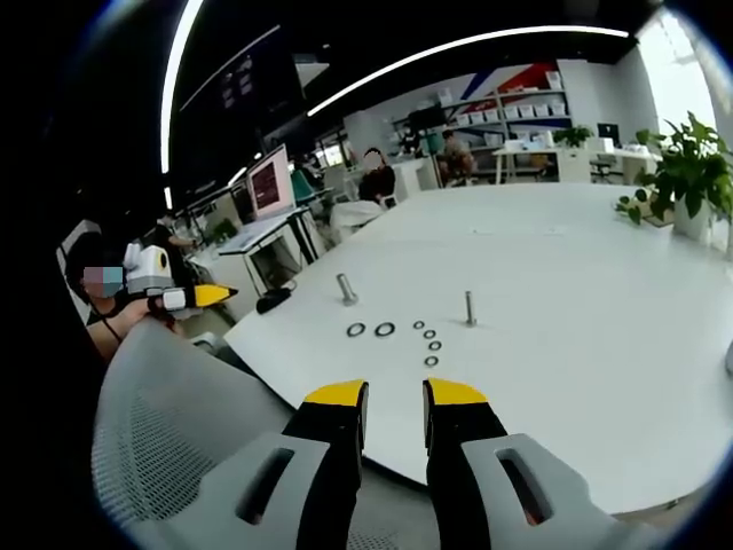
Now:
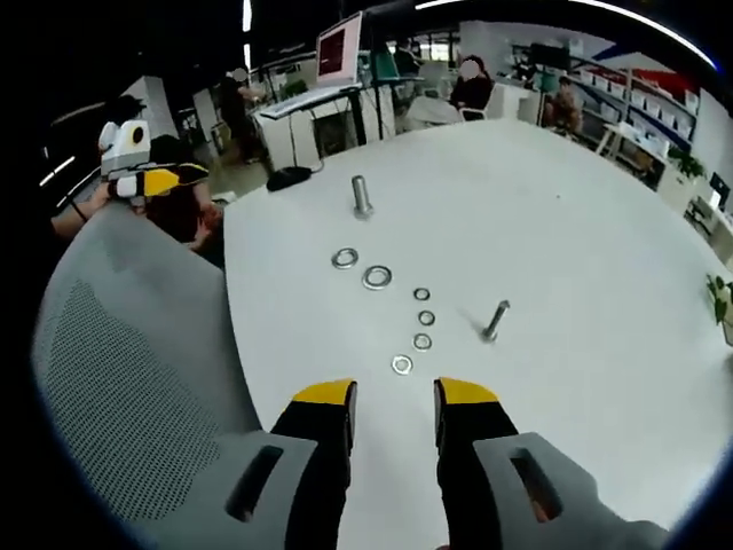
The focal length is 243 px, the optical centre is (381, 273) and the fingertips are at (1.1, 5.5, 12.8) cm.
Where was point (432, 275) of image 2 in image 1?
[419, 312]
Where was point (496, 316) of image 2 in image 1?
[468, 305]
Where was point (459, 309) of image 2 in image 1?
[447, 320]
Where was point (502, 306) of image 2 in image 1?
[467, 295]
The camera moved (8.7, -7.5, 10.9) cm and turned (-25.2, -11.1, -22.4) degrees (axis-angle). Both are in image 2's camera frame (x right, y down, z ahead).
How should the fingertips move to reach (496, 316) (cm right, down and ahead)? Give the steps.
In image 1: (468, 305)
Lens distortion: small
Without the rotation = (468, 305) rotated by (25.2, 11.1, 22.4) degrees = (527, 241)
Disparity in y = 241 - 316 = -75 px
Pixels from centre = 241 - 273 = -32 px
Depth = (focal length × move down - pixels from centre × move ahead) / disparity = (243 × (-7.5) - (-32) × 10.9) / (-75) = (-1822.5 - (-348.8)) / (-75) = -1473.7 / (-75) = 19.6 cm
Right of the camera ≈ 10.1 cm
Down from the camera ≈ 3.8 cm
From the fingertips = (right, down, depth) - fingertips = (10.1, 3.8, 19.6) - (1.1, 5.5, 12.8) = (9.0, -1.7, 6.8) cm
Between the fingers? no
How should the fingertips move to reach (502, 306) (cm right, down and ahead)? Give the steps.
In image 1: (467, 295)
Lens distortion: small
Without the rotation = (467, 295) rotated by (25.2, 11.1, 22.4) degrees = (532, 231)
Disparity in y = 231 - 306 = -75 px
Pixels from centre = 231 - 273 = -42 px
Depth = (focal length × move down - pixels from centre × move ahead) / disparity = (243 × (-7.5) - (-42) × 10.9) / (-75) = (-1822.5 - (-457.8)) / (-75) = -1364.7 / (-75) = 18.2 cm
Right of the camera ≈ 10.0 cm
Down from the camera ≈ 2.7 cm
From the fingertips = (right, down, depth) - fingertips = (10.0, 2.7, 18.2) - (1.1, 5.5, 12.8) = (8.9, -2.8, 5.4) cm
Between the fingers? no
